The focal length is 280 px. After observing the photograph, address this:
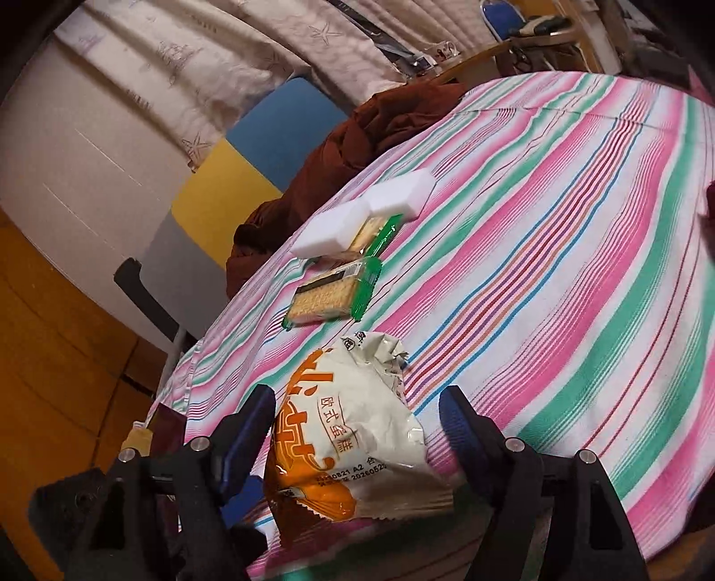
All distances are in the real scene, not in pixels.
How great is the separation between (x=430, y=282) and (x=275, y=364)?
16.6cm

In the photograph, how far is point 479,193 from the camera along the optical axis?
0.20m

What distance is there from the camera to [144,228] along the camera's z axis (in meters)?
1.03

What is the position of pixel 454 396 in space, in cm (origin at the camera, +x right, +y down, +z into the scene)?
(3.8, 3.2, 9.9)

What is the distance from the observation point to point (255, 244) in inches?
27.84

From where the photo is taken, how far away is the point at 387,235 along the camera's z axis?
0.805ft

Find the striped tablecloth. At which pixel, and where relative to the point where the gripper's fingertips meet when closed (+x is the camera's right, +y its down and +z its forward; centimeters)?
(558,250), offset (11.4, -7.3, -0.7)

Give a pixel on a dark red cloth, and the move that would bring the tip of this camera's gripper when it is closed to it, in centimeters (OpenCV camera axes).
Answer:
(357, 138), offset (0.2, -35.4, 29.7)

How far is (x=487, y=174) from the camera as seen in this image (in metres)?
0.21

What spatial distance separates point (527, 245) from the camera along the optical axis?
0.462 feet

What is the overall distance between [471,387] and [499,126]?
0.31 meters

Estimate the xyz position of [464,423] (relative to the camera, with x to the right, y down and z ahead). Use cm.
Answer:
(3.7, 3.8, 8.4)

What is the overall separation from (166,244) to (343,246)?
1064 mm

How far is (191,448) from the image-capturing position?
0.216 ft

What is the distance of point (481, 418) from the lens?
84 millimetres

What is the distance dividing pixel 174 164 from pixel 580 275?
56.48 inches

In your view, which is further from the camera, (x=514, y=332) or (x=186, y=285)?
(x=186, y=285)

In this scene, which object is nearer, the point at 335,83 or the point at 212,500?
the point at 212,500

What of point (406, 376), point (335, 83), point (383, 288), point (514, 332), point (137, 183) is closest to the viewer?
point (514, 332)
